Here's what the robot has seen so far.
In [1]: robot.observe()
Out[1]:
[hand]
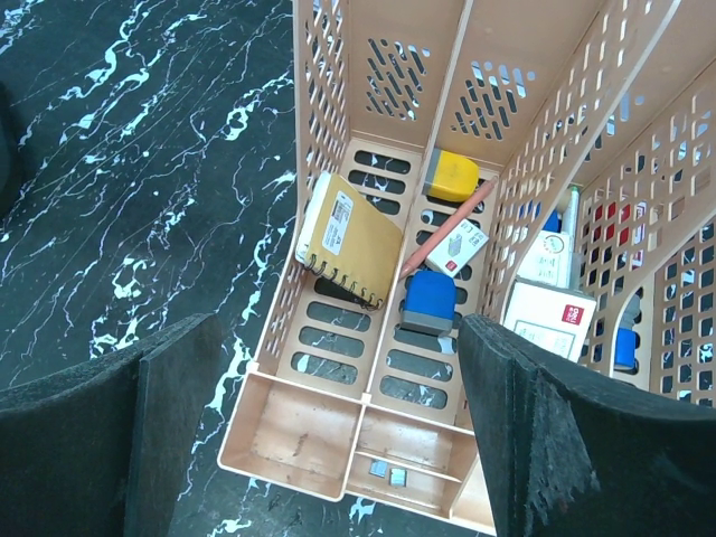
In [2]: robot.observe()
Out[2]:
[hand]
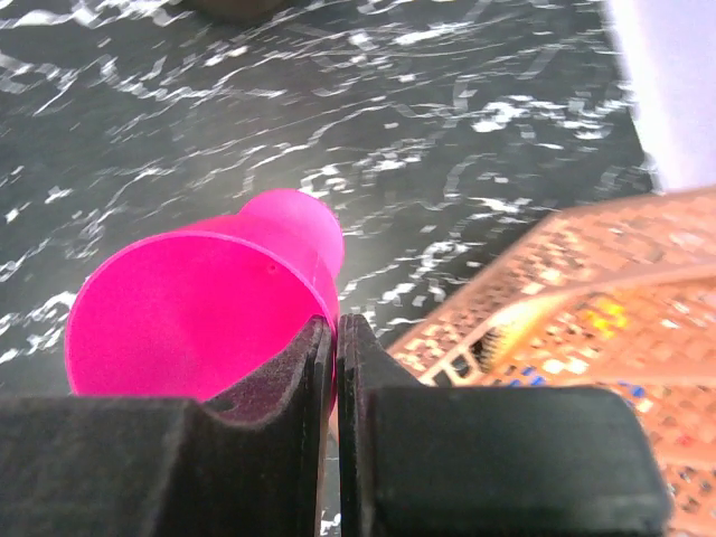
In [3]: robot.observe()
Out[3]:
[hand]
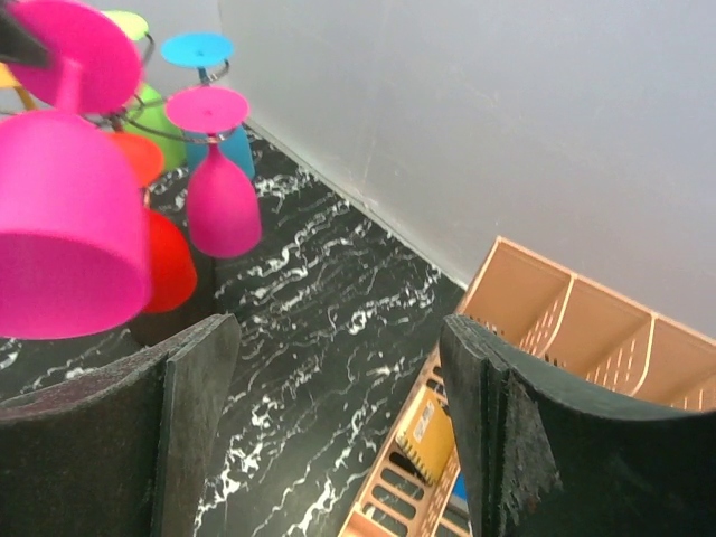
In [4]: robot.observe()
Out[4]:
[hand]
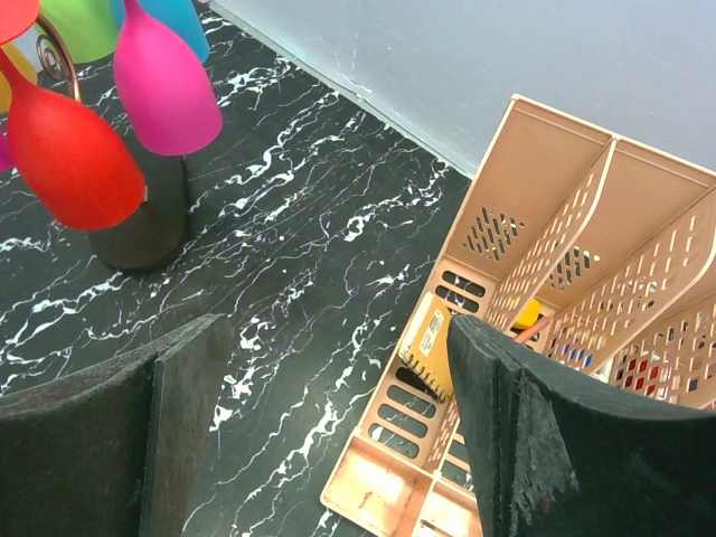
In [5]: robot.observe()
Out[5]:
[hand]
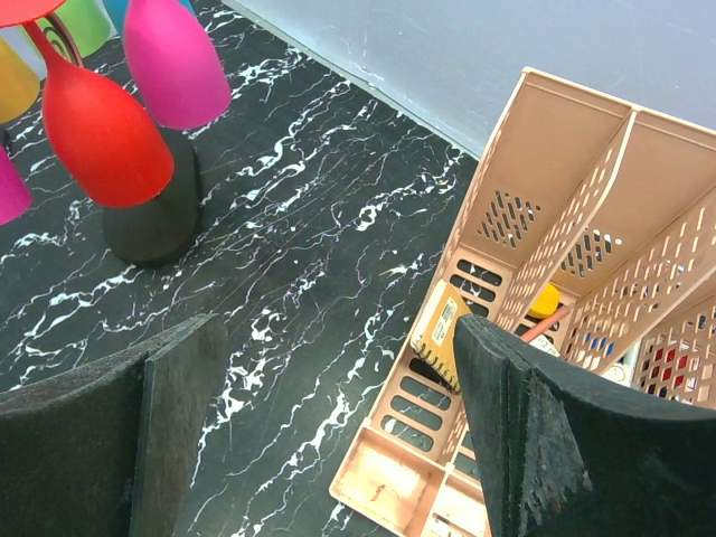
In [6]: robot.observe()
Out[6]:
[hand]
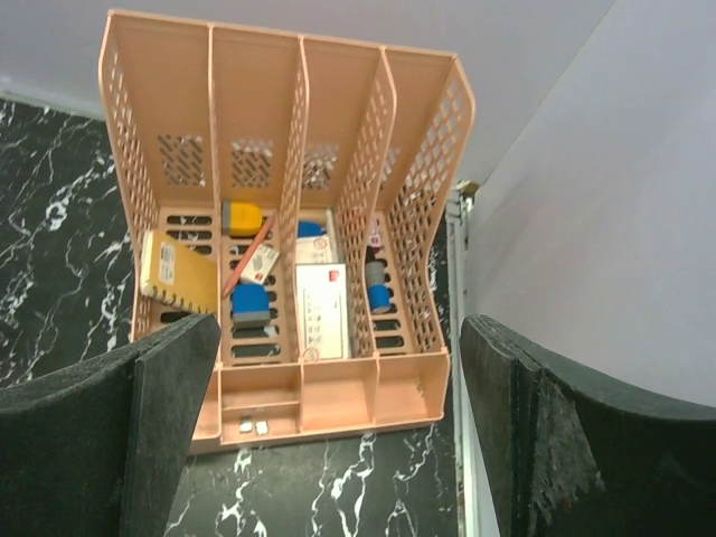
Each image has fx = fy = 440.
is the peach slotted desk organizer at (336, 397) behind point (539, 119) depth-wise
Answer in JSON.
{"answer": false}
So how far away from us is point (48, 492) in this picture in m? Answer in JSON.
{"answer_m": 0.068}
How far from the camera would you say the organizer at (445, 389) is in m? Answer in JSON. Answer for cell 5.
{"answer_m": 0.482}
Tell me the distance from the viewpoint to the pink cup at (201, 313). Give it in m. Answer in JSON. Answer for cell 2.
{"answer_m": 0.178}
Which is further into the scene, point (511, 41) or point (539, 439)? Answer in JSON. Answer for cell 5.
{"answer": "point (511, 41)"}
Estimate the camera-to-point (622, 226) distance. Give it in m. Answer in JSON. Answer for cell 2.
{"answer_m": 0.346}
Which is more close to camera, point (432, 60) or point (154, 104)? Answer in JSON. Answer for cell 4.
{"answer": "point (154, 104)"}
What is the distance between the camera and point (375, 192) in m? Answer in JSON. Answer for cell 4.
{"answer_m": 0.626}
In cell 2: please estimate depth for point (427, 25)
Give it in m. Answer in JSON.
{"answer_m": 0.419}
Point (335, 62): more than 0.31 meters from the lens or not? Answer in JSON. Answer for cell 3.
{"answer": true}
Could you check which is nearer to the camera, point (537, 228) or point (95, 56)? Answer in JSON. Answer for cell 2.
{"answer": "point (95, 56)"}
